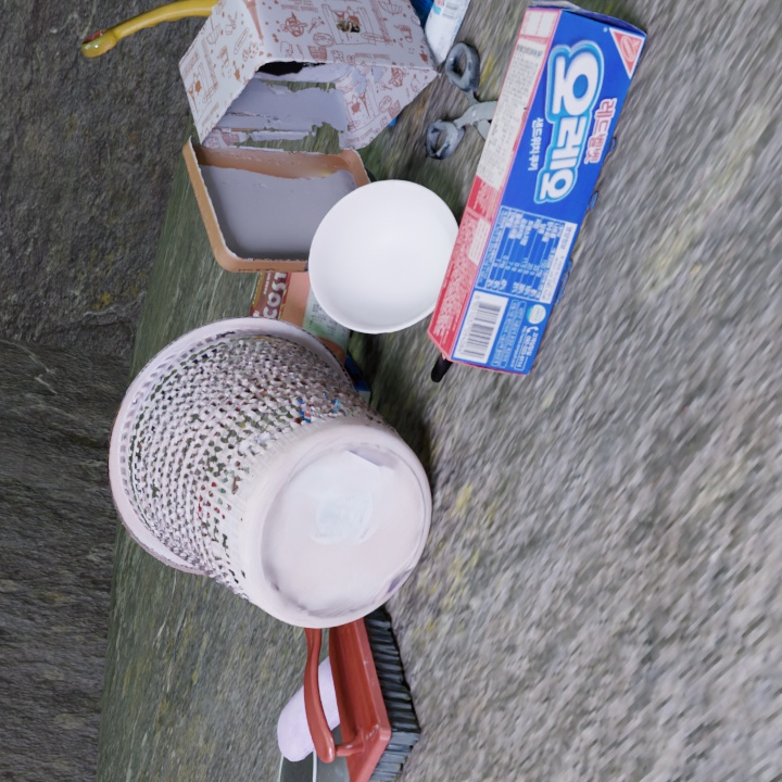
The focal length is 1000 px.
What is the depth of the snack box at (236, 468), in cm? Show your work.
Endpoints: (311, 404), (205, 527)
Real span ≈ 15.9 cm
Span in the image = √((311 − 205)² + (527 − 404)²) = 162 px
Distance = focal length × real span ÷ span in the image = 1000 × 15.9 ÷ 162 = 98.1 cm
